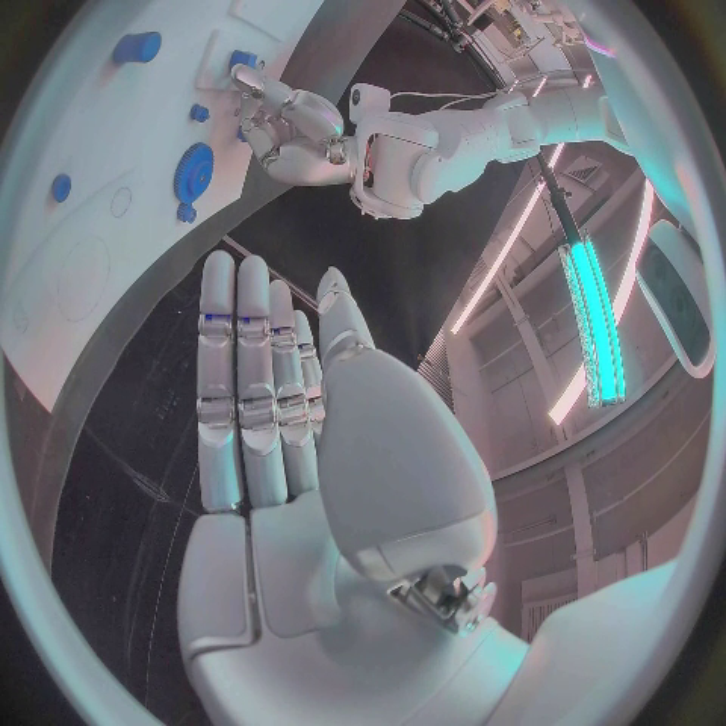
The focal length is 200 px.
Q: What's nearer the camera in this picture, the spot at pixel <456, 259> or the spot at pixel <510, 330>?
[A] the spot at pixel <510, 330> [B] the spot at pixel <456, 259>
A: B
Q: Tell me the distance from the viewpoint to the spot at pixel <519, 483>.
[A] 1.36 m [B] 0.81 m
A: A
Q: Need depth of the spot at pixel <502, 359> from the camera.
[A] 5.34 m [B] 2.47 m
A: B
